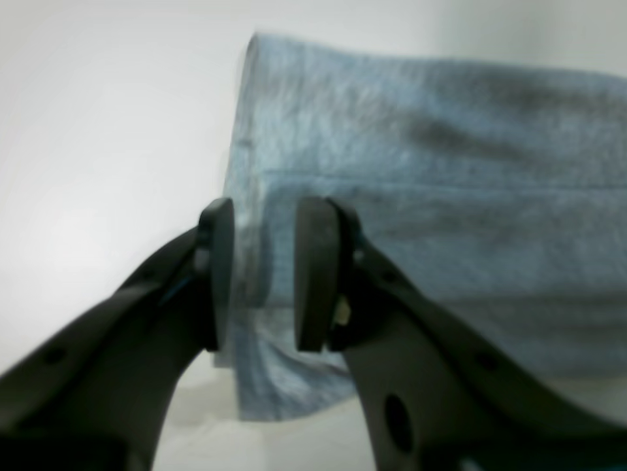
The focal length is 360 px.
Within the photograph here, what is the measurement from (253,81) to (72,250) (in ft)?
0.352

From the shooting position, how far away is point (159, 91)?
14.4 cm

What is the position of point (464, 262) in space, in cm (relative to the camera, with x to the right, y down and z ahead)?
(6.8, 1.2, 16.8)

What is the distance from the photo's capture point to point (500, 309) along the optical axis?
6.82 inches

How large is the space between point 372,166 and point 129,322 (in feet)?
0.390

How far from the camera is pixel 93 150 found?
141mm

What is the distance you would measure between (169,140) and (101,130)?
2.8cm

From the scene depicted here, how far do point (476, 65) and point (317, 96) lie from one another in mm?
75

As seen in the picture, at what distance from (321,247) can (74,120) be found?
12.3 centimetres

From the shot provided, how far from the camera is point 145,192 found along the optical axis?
0.484ft

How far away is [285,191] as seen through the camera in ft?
0.487

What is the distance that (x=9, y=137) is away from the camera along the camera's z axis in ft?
0.442

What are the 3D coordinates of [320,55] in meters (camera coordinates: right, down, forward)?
(0.003, -0.078, 0.155)

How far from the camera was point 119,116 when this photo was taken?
14.2 centimetres

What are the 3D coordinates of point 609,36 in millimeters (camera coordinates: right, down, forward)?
(138, -93, 179)

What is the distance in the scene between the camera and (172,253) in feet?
0.295

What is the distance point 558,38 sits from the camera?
0.572ft

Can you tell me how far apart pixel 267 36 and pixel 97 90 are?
0.074 m
